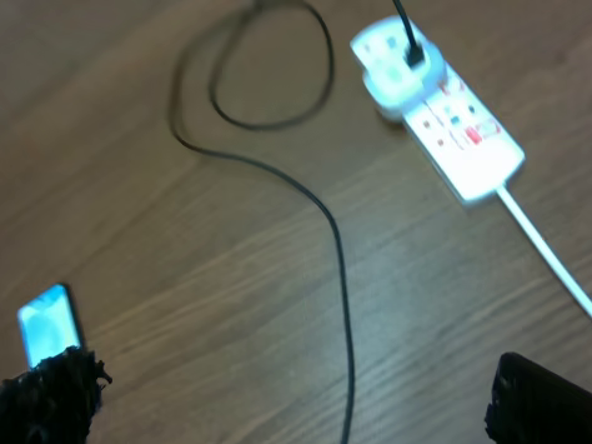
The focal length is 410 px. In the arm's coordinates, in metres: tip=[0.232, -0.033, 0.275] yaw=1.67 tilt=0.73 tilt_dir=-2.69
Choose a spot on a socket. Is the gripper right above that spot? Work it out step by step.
Socket: at (451, 119)
Spot straight below the gripper: (393, 339)
Error right in the image ≈ 0.062 m
Error up in the image ≈ 0.192 m
Image right, in the arm's axes = (cos(yaw), sin(yaw)) = (cos(1.67), sin(1.67)) = (-0.099, 0.995)
Image up, in the arm's axes = (-sin(yaw), cos(yaw)) = (-0.995, -0.099)
Move = error right * image right + error up * image up = 0.062 * (-0.099, 0.995) + 0.192 * (-0.995, -0.099) = (-0.197, 0.043) m
Target = tip + move = (0.232, -0.033) + (-0.197, 0.043) = (0.035, 0.010) m
Length of the move = sqrt((-0.197)^2 + 0.043^2) = 0.202 m
Lined up (within 0.02 m)? 0.202 >= 0.02, so no
